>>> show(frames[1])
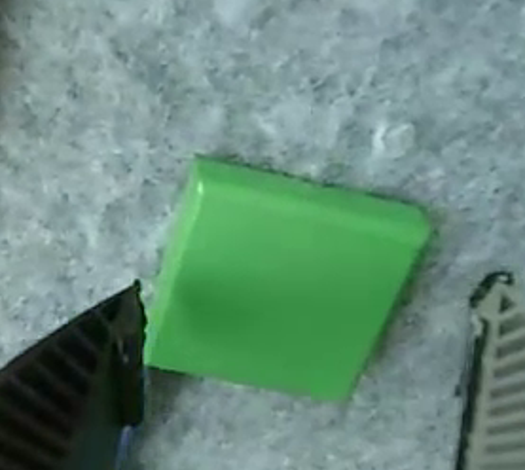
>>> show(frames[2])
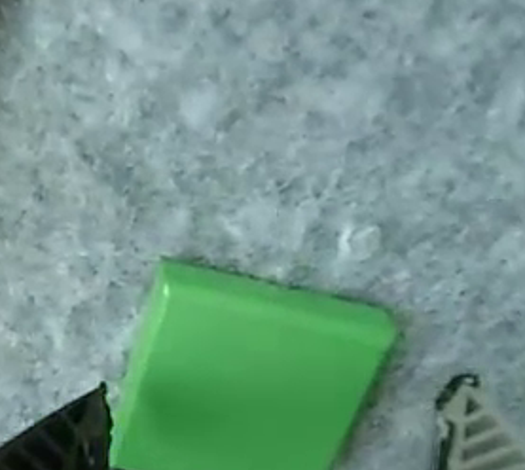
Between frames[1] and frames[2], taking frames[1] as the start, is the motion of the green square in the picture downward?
Yes.
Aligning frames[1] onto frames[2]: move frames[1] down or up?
Down.
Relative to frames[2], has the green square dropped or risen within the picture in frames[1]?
Risen.
